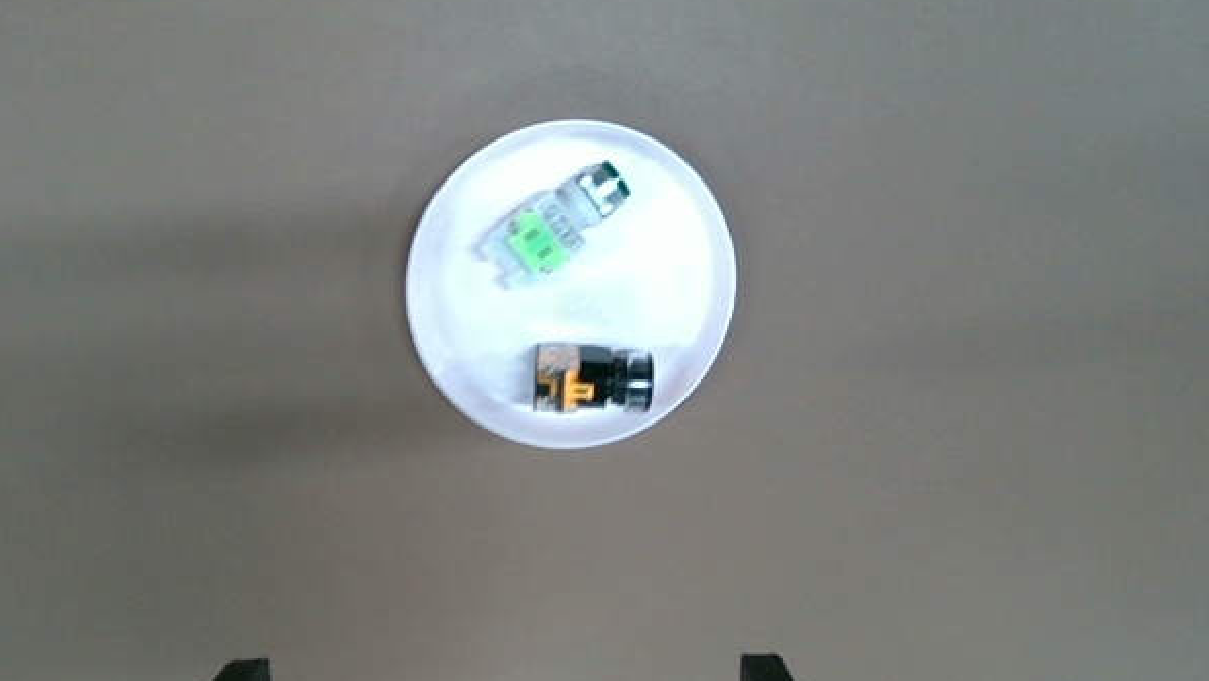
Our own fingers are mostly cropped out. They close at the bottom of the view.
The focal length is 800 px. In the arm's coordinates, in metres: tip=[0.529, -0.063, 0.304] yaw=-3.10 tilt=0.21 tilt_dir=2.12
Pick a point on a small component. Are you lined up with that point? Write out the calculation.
Small component: at (578, 378)
Going straight down, the gripper lands at: (479, 332)
Offset right in the image ≈ 0.053 m
Offset up in the image ≈ -0.020 m
Image right, in the arm's axes = (cos(yaw), sin(yaw)) = (cos(-3.10), sin(-3.10)) = (-0.999, -0.042)
Image up, in the arm's axes = (-sin(yaw), cos(yaw)) = (0.042, -0.999)
Move = offset right × image right + offset up × image up = 0.053 × (-0.999, -0.042) + (-0.020) × (0.042, -0.999) = (-0.054, 0.018) m
Goal = tip + move = (0.529, -0.063) + (-0.054, 0.018) = (0.475, -0.045) m
Length of the move = √((-0.054)² + 0.018²) = 0.057 m
Lined up (within 0.02 m)? 0.057 ≥ 0.02, so no
